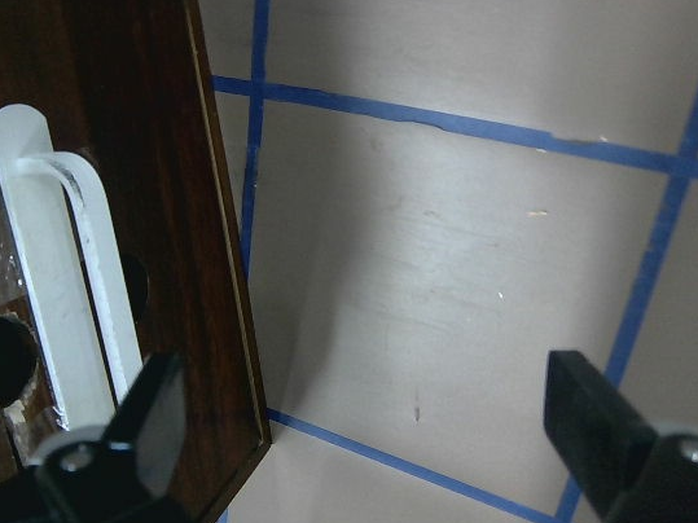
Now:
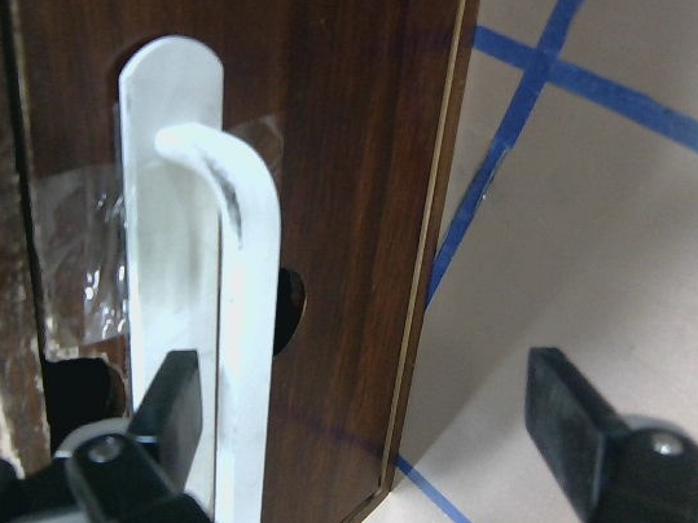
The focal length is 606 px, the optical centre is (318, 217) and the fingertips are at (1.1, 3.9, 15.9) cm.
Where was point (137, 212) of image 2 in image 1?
[15, 212]
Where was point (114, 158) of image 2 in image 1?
out of view
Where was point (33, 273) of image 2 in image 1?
out of view
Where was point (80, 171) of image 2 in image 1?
out of view
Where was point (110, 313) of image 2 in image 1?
[12, 282]
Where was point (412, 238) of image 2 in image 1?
[216, 228]
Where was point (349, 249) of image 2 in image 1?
[169, 238]
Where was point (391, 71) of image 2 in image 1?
[160, 113]
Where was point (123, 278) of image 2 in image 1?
[15, 256]
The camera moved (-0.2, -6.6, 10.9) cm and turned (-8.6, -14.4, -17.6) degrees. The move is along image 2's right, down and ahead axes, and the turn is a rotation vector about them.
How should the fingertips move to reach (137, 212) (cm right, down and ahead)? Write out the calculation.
Match in image 1: (15, 212)
Lens distortion: small
Without the rotation = (15, 212) rotated by (8.6, 14.4, 17.6) degrees = (209, 62)
Parallax in y = 62 − 212 = -150 px
Pixels from centre = 62 − 217 = -155 px
Depth = (focal length × move down − pixels from centre × move ahead) ÷ parallax = (606 × (-6.6) − (-155) × 10.9) ÷ (-150) = (-3999.6 − (-1689.5)) ÷ (-150) = -2310.1 ÷ (-150) = 15.4 cm
Right of the camera = (x − centre x) × depth ÷ focal length = (137 − 318) × 15.4 ÷ 606 = -4.6 cm
Down from the camera = (y − centre y) × depth ÷ focal length = (212 − 217) × 15.4 ÷ 606 = -0.1 cm
From the fingertips = (right, down, depth) − fingertips = (-4.6, -0.1, 15.4) − (1.1, 3.9, 15.9) = (-5.7, -4.0, -0.5) cm
Between the fingers? no
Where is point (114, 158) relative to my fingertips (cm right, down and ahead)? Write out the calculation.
Match in image 1: out of view, so can't triangulate
Depth ≈ 14.5 cm
Right of the camera = (x − centre x) × depth ÷ focal length = (114 − 318) × 14.5 ÷ 606 = -4.9 cm
Down from the camera = (y − centre y) × depth ÷ focal length = (158 − 217) × 14.5 ÷ 606 = -1.4 cm
From the fingertips = (right, down, depth) − fingertips = (-4.9, -1.4, 14.5) − (1.1, 3.9, 15.9) = (-6.0, -5.3, -1.4) cm
Between the fingers? no
